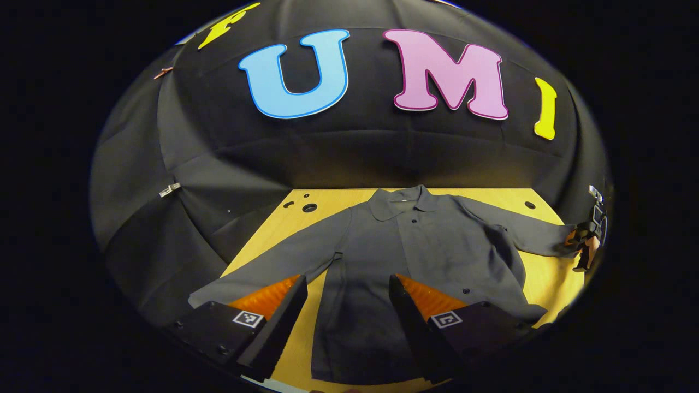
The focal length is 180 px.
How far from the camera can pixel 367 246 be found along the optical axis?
0.387m

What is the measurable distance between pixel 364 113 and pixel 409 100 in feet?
0.416

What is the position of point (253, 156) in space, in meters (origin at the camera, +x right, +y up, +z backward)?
(-0.364, 0.189, -0.572)

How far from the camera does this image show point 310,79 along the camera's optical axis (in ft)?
1.140

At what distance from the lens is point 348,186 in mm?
655

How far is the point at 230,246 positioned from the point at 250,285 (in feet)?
1.565

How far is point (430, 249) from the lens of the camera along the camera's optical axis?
0.344m

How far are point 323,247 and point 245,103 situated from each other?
0.552 metres

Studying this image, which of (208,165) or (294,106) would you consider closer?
(294,106)

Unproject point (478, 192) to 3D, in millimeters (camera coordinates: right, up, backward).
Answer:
(477, 35, -518)

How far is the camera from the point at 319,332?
8.40 inches

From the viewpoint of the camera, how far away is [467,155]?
0.447m

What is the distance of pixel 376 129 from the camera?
44.5 centimetres

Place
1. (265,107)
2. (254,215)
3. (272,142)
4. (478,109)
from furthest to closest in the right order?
(254,215) → (272,142) → (265,107) → (478,109)

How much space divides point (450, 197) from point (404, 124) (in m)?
0.299

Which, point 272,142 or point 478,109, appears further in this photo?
point 272,142

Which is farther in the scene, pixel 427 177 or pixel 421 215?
pixel 427 177

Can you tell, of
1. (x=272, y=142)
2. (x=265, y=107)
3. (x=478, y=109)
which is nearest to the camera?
(x=478, y=109)

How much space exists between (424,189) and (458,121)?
0.277m

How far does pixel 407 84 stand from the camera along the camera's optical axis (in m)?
0.329

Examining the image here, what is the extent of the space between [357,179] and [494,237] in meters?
0.478

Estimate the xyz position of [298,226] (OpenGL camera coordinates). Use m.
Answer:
(-0.158, -0.090, -0.522)

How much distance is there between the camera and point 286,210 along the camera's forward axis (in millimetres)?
618
